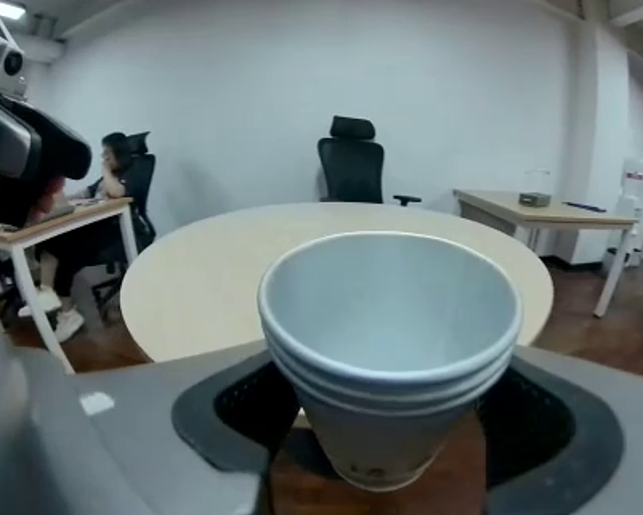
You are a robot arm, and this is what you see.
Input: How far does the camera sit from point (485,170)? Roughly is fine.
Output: Depth: 1.46 meters.
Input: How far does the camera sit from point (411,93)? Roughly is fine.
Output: Depth: 1.36 meters.
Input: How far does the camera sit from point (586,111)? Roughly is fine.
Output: Depth: 0.95 meters.
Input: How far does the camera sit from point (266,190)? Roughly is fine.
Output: Depth: 1.82 meters.
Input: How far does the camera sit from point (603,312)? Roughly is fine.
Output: Depth: 0.86 meters.
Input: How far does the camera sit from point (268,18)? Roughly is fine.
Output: Depth: 1.32 meters.
